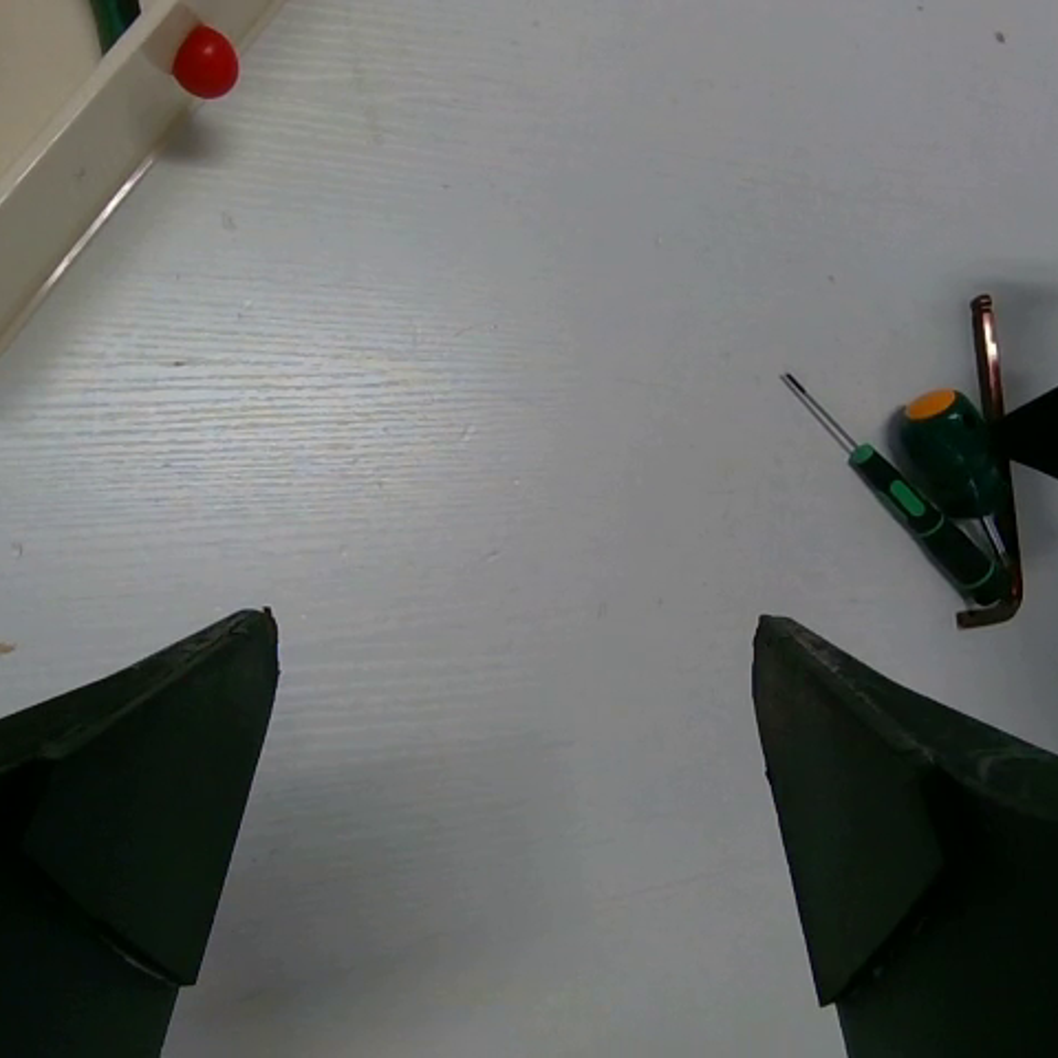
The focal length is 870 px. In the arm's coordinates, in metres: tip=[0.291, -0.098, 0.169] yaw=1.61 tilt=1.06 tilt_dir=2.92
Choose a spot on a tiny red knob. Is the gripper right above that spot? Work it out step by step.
Tiny red knob: at (208, 65)
Going straight down, the gripper lands at: (330, 636)
Offset right in the image ~ -0.050 m
Offset up in the image ~ 0.163 m
Image right, in the arm's axes = (cos(yaw), sin(yaw)) = (cos(1.61), sin(1.61)) = (-0.039, 0.999)
Image up, in the arm's axes = (-sin(yaw), cos(yaw)) = (-0.999, -0.039)
Move = offset right * image right + offset up * image up = -0.050 * (-0.039, 0.999) + 0.163 * (-0.999, -0.039) = (-0.161, -0.056) m
Goal = tip + move = (0.291, -0.098) + (-0.161, -0.056) = (0.130, -0.154) m
Length of the move = sqrt((-0.161)**2 + (-0.056)**2) = 0.170 m
Lined up (within 0.02 m)? 0.170 >= 0.02, so no
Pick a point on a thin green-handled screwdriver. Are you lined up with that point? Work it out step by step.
Thin green-handled screwdriver: at (981, 578)
Going straight down, the gripper lands at: (330, 636)
Offset right in the image ~ 0.290 m
Offset up in the image ~ 0.027 m
Image right, in the arm's axes = (cos(yaw), sin(yaw)) = (cos(1.61), sin(1.61)) = (-0.039, 0.999)
Image up, in the arm's axes = (-sin(yaw), cos(yaw)) = (-0.999, -0.039)
Move = offset right * image right + offset up * image up = 0.290 * (-0.039, 0.999) + 0.027 * (-0.999, -0.039) = (-0.038, 0.289) m
Goal = tip + move = (0.291, -0.098) + (-0.038, 0.289) = (0.253, 0.191) m
Length of the move = sqrt((-0.038)**2 + 0.289**2) = 0.291 m
Lined up (within 0.02 m)? 0.291 >= 0.02, so no
